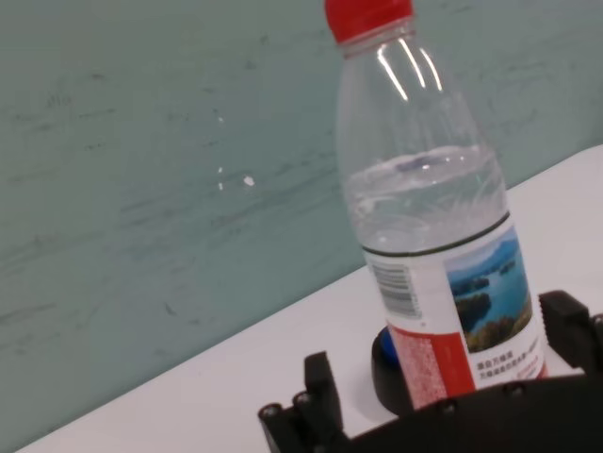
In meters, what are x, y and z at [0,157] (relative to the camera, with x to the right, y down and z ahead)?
(-0.220, -0.057, 0.410)

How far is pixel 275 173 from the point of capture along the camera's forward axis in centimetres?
51.6

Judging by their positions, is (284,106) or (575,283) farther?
(284,106)

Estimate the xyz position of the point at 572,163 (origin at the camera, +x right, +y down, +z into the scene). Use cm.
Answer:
(31.5, -8.7, 68.1)

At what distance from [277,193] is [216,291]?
0.10 meters

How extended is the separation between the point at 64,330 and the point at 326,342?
0.20 m

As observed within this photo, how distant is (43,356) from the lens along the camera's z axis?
0.44 meters

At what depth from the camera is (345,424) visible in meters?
0.34

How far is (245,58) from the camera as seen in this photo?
489 millimetres

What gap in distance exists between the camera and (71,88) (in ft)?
1.40

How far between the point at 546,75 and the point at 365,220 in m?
0.54

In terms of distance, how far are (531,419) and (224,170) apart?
1.296ft

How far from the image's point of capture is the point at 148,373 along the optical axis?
481 millimetres

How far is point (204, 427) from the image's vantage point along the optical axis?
1.268ft

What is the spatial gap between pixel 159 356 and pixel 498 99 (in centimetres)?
45.0

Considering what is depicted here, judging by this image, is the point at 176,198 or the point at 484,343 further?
the point at 176,198

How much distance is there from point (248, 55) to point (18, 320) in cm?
28.1

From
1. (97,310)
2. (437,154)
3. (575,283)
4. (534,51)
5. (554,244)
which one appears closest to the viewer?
(437,154)

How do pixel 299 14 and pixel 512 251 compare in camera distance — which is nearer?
pixel 512 251

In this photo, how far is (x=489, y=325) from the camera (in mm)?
223

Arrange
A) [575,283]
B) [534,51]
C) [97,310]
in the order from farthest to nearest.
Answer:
[534,51] → [97,310] → [575,283]

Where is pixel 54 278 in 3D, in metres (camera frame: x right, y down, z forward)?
(-0.194, 0.032, 0.436)

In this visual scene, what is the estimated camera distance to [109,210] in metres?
0.45
